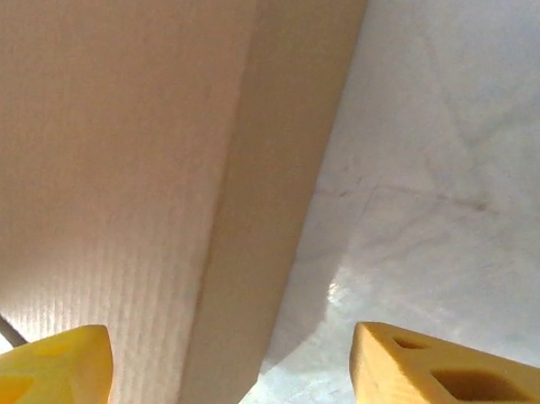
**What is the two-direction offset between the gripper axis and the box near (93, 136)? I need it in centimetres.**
3.4cm left; 3.4cm up

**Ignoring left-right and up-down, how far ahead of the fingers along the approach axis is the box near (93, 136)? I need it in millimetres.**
35mm

